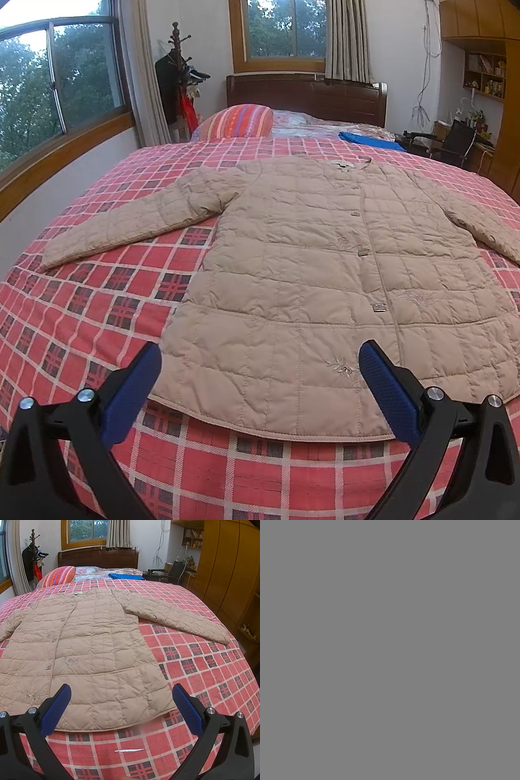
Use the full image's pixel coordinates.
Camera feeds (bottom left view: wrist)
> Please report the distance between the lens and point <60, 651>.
0.261 meters
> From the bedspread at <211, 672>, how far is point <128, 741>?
0.259 meters
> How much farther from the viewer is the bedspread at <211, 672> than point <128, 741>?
0.107 meters
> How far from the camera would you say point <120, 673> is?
0.242 meters
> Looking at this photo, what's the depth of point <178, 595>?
0.575 meters
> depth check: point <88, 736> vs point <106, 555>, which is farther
Point <106, 555>
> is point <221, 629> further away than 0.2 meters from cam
Yes
